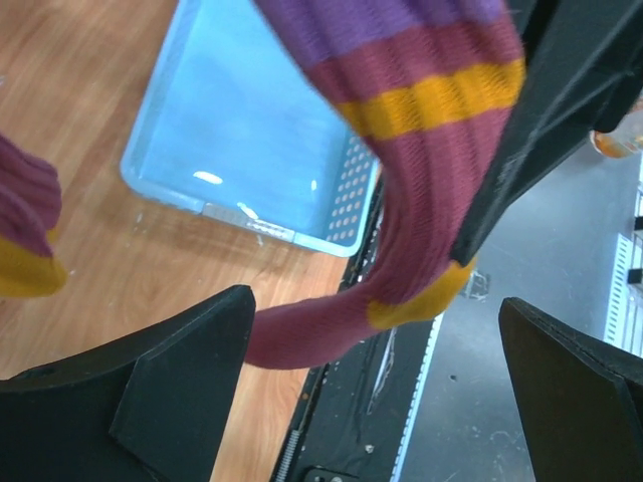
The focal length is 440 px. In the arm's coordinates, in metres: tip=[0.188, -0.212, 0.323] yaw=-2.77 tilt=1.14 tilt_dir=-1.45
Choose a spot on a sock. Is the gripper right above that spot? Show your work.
Sock: pixel (413, 62)
Going straight down, the gripper lands at: (373, 299)
Error right in the image ≈ -0.024 m, after correcting for the viewing angle (in raw pixels, the point is right of the landing spot)
Error up in the image ≈ 0.046 m
Image right, in the arm's axes = (cos(yaw), sin(yaw)) = (cos(-2.77), sin(-2.77)) = (-0.932, -0.363)
Image up, in the arm's axes = (-sin(yaw), cos(yaw)) = (0.363, -0.932)
Move = error right × image right + error up × image up = -0.024 × (-0.932, -0.363) + 0.046 × (0.363, -0.932) = (0.039, -0.034) m
Goal = tip + move = (0.188, -0.212) + (0.039, -0.034) = (0.227, -0.246) m
Distance to move = √(0.039² + (-0.034)²) = 0.052 m
Lined up (within 0.02 m)? 0.052 ≥ 0.02, so no
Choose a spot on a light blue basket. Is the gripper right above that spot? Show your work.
Light blue basket: pixel (244, 153)
Going straight down, the gripper lands at: (373, 299)
Error right in the image ≈ 0.009 m, after correcting for the viewing angle (in raw pixels, the point is left of the landing spot)
Error up in the image ≈ 0.171 m
Image right, in the arm's axes = (cos(yaw), sin(yaw)) = (cos(-2.77), sin(-2.77)) = (-0.932, -0.363)
Image up, in the arm's axes = (-sin(yaw), cos(yaw)) = (0.363, -0.932)
Move = error right × image right + error up × image up = 0.009 × (-0.932, -0.363) + 0.171 × (0.363, -0.932) = (0.054, -0.163) m
Goal = tip + move = (0.188, -0.212) + (0.054, -0.163) = (0.242, -0.375) m
Distance to move = √(0.054² + (-0.163)²) = 0.172 m
Lined up (within 0.02 m)? 0.172 ≥ 0.02, so no
